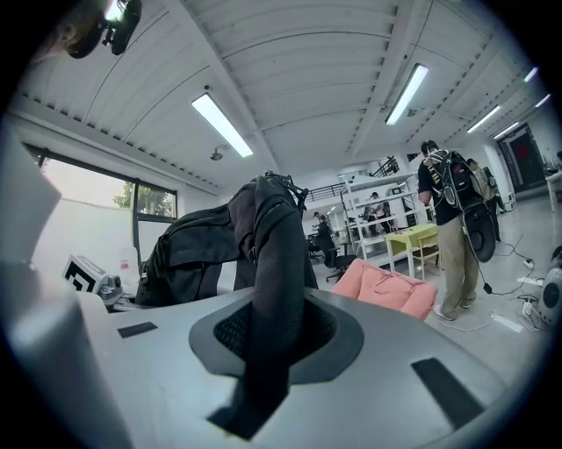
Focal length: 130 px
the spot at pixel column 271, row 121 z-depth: 5.9 ft
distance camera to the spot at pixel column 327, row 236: 9.0 ft
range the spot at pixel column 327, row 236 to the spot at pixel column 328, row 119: 7.4 ft
